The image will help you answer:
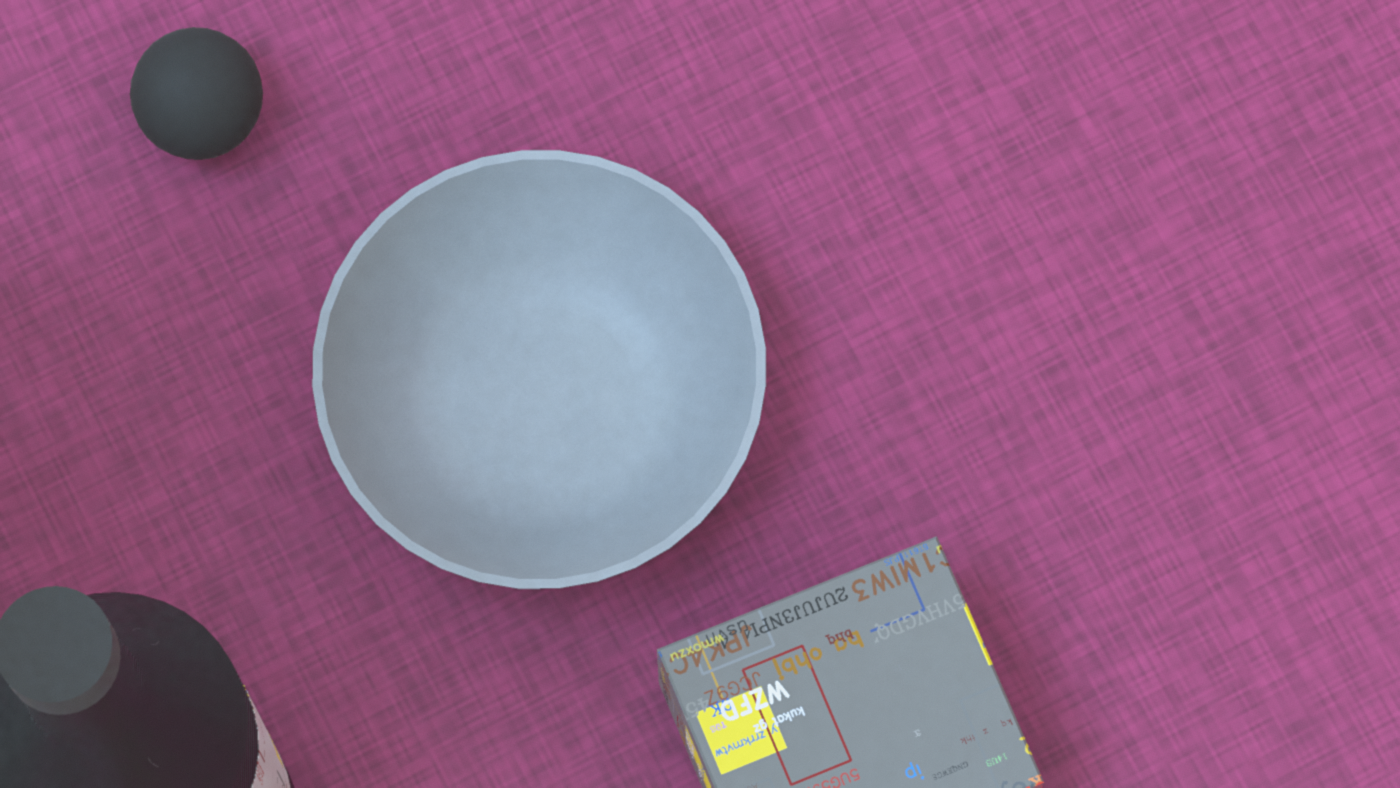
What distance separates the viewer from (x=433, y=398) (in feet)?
4.947

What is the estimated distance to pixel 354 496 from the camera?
4.793 feet

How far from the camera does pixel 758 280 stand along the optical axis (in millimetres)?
1522

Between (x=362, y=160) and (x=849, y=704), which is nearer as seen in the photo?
(x=849, y=704)

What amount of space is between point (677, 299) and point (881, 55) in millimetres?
112

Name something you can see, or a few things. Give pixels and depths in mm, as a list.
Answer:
- bowl (539, 369): 1511 mm

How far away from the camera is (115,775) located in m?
1.255

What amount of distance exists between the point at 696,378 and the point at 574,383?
1.60 inches

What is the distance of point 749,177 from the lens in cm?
153.1

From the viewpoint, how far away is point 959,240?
1.525 m

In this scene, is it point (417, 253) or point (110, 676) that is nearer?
point (110, 676)

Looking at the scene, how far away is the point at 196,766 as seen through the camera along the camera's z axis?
1.276 metres

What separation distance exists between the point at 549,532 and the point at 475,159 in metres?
0.130

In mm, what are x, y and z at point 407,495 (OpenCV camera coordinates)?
(-93, 32, 1483)

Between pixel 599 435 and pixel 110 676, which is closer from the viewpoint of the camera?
pixel 110 676

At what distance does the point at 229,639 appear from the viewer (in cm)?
149.3

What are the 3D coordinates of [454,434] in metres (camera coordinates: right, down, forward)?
(-0.079, 0.013, 1.505)

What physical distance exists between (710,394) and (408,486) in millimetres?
100
